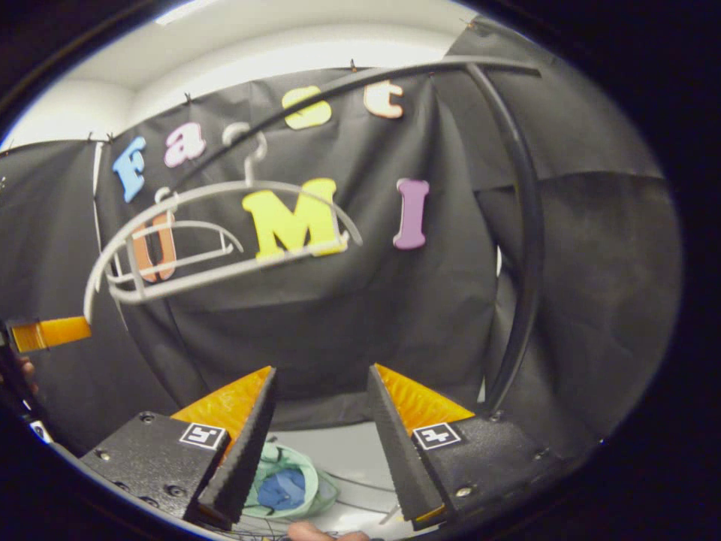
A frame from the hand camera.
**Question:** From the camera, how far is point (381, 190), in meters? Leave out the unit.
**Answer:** 0.706

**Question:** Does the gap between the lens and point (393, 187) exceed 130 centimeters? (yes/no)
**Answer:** No

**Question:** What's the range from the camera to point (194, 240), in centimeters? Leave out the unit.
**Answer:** 57.9

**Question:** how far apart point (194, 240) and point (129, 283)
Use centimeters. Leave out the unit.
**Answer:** 28.7

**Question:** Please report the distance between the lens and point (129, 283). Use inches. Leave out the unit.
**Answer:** 19.1

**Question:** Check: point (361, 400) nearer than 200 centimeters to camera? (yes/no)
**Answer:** Yes

